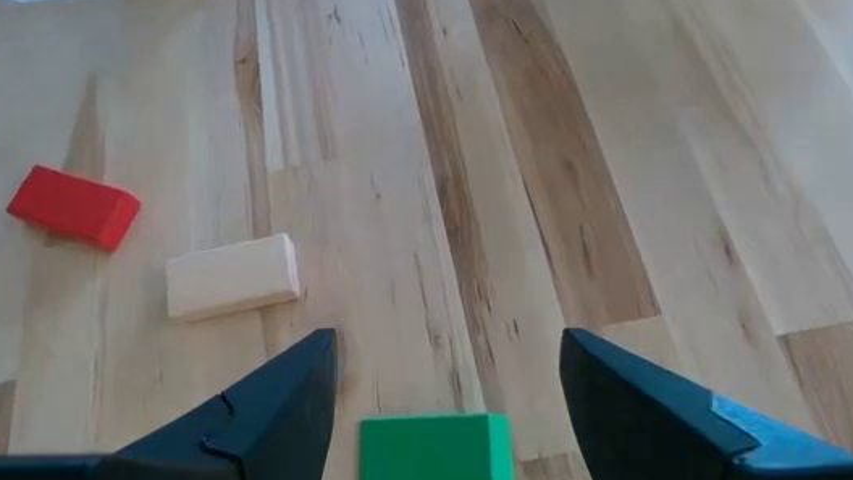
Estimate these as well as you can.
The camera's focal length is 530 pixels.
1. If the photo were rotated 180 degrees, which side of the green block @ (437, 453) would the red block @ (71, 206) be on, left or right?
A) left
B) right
B) right
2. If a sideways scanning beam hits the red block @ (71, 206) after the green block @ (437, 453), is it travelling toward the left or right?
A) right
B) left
B) left
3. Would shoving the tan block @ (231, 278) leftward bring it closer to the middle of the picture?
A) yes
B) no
B) no
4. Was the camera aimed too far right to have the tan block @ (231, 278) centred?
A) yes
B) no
A) yes
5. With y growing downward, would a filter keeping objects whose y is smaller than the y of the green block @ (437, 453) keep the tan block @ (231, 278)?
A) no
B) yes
B) yes
